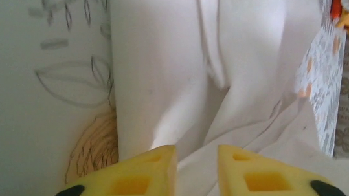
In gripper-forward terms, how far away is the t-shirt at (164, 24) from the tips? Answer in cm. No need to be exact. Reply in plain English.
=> To be level with the t-shirt at (164, 24), the gripper must still advance 4 centimeters.
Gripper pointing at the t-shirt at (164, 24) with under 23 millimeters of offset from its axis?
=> no
